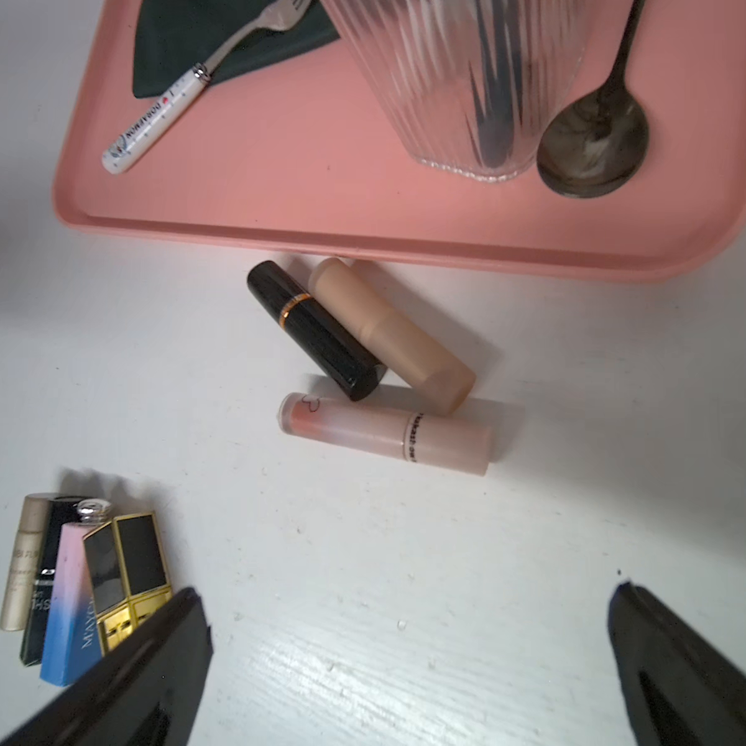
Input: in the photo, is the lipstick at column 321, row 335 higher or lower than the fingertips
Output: In the photo, the lipstick at column 321, row 335 appears higher than the fingertips.
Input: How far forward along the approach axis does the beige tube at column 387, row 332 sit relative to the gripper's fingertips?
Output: Something like 3.9 inches.
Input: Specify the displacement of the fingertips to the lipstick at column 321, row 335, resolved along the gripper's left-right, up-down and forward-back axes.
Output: 1.6 inches to the left, 0.7 inches up and 4.2 inches forward in the gripper frame.
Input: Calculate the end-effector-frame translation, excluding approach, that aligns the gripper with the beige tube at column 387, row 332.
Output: It needs 0.4 inches to the left and 0.9 inches up.
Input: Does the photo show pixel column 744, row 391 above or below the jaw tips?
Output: Pixel column 744, row 391 appears above the jaw tips in the photo.
